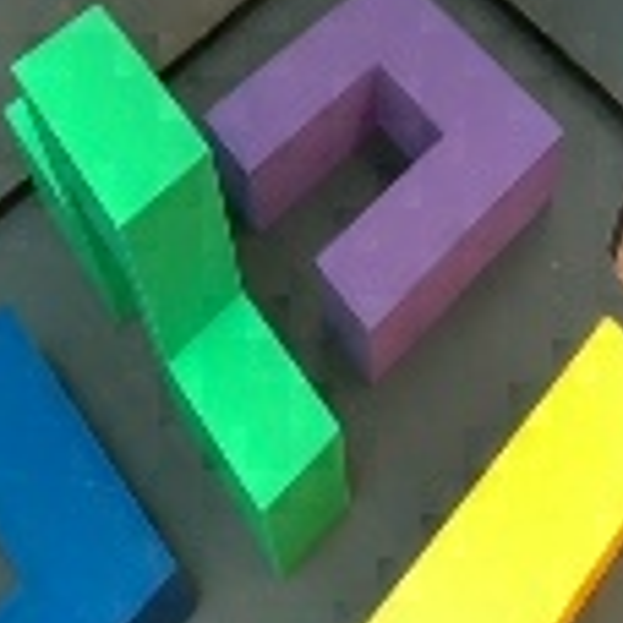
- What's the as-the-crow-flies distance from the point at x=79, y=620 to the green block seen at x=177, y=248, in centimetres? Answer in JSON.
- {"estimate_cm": 8.6}
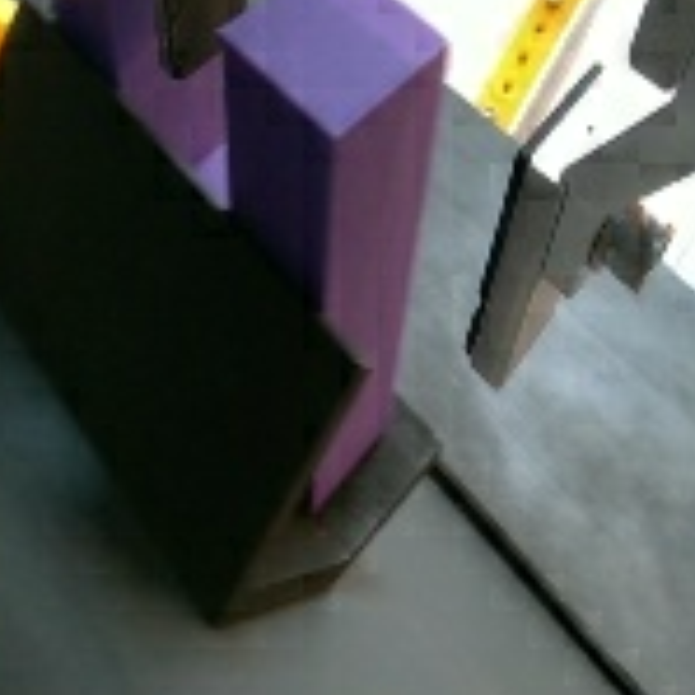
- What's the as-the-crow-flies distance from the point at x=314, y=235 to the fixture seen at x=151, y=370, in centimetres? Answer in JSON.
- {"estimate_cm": 4.5}
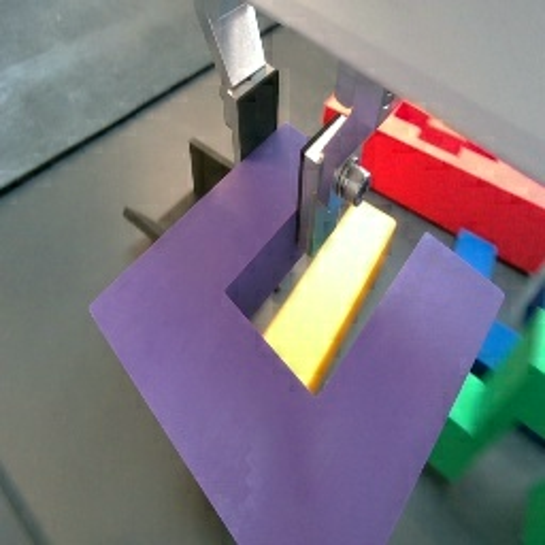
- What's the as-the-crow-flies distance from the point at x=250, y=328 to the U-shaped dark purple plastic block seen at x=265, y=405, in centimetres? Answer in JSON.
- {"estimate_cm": 2.0}
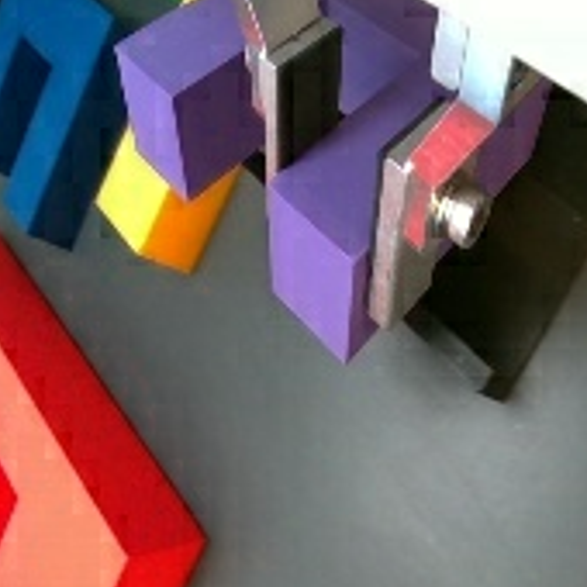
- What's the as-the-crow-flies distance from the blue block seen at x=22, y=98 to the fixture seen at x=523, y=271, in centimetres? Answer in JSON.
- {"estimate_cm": 30.6}
